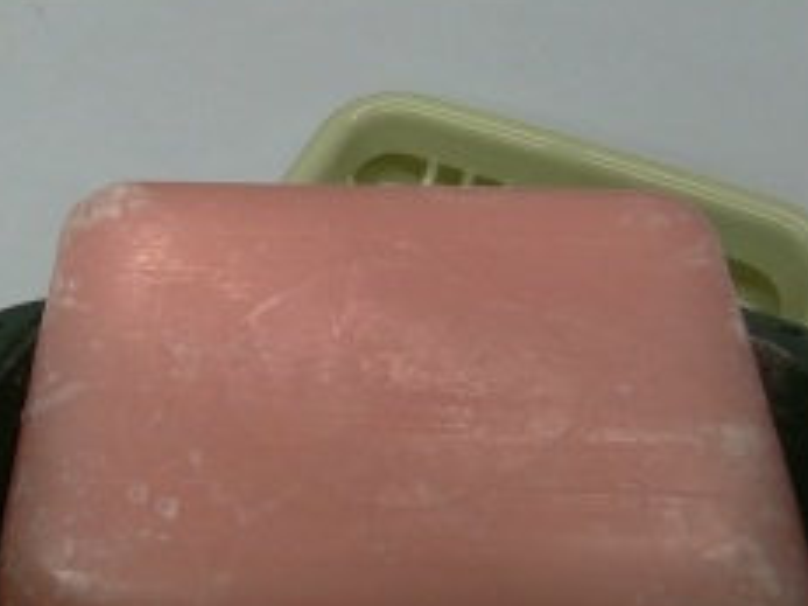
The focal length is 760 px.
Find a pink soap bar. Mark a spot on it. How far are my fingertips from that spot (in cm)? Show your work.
Where the fingertips would meet: at (373, 359), depth ~ 11.2 cm
Pink soap bar: at (400, 460), depth ~ 6.8 cm
Forward = object depth - fingertip depth = 6.8 - 11.2 = -4.4 cm
Right of the fingertips ~ -0.1 cm
Down from the fingertips ~ 0.7 cm
Straight-line distance = sqrt(forward**2 + right**2 + down**2) = sqrt((-4.4)**2 + (-0.1)**2 + 0.7**2) = 4.5 cm
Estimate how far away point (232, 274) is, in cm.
7.9
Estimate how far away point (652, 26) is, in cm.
24.3
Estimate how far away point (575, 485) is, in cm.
6.7
